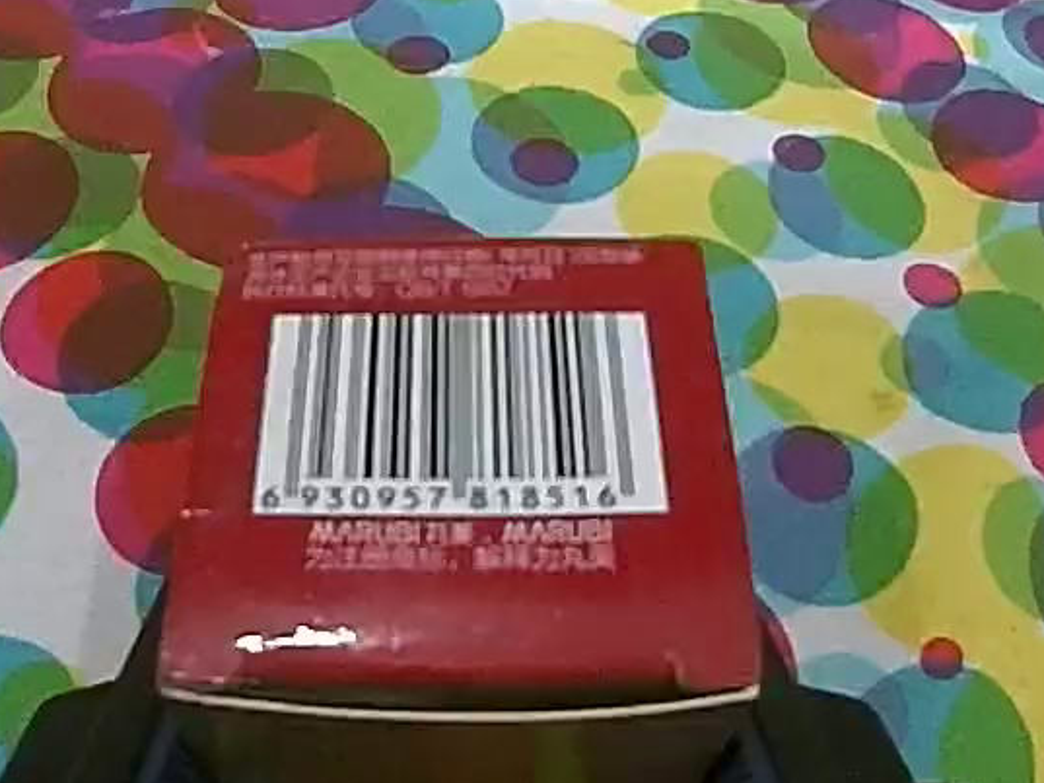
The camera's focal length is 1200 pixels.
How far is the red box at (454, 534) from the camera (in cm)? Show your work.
Physical span ~ 4.3 cm
Endpoints: (174, 534), (743, 534)
Apparent span = 743 - 174 = 569 px
Distance from the camera = focal length * physical span / apparent span = 1200 * 4.3 / 569 = 9.1 cm
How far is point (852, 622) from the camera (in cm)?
12.9
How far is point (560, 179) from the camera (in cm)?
17.4
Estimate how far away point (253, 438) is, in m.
0.093
